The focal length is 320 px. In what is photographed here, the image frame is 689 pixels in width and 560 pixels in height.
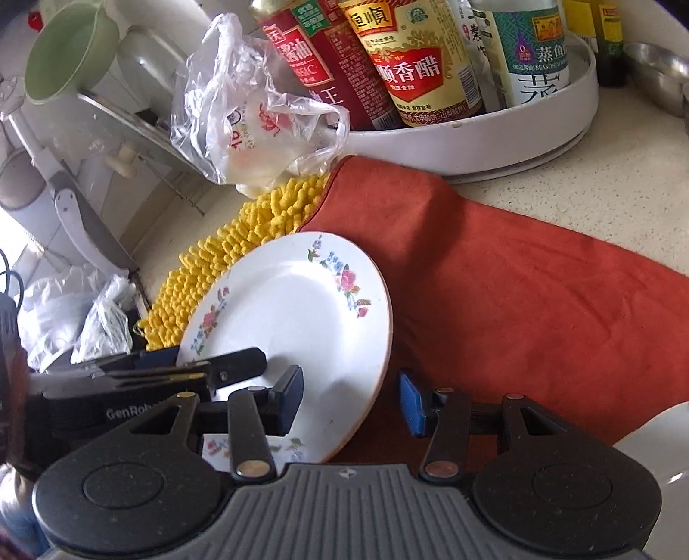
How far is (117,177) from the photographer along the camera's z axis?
39.5 cm

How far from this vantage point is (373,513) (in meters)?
0.046

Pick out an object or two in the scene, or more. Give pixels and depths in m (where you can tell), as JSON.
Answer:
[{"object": "cloth", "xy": [538, 311], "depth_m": 0.149}, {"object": "white round tray", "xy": [495, 134], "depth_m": 0.170}, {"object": "crumpled clear plastic bag", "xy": [254, 116]}]

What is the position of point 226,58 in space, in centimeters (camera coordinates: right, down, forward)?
(-6.4, -12.7, 12.6)

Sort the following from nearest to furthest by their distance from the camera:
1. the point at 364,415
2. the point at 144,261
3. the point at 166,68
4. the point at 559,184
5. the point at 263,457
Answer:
the point at 263,457 < the point at 364,415 < the point at 559,184 < the point at 166,68 < the point at 144,261

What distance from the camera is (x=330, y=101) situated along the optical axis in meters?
0.203

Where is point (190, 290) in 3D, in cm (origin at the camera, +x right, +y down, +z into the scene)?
(-15.1, -0.8, 28.4)

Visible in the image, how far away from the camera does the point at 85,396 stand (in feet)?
0.310

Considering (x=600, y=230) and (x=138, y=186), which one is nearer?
(x=600, y=230)

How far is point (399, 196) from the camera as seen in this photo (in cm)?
21.0

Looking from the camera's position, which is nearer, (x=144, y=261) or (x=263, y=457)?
(x=263, y=457)

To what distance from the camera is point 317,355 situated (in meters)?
0.182

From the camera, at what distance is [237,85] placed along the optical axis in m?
0.186

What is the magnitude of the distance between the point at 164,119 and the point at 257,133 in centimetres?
28.2

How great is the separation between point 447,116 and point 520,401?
180 millimetres

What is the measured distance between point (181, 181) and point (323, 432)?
1.742 ft

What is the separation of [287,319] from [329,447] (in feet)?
0.308

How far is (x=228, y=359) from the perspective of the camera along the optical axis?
6.59 inches
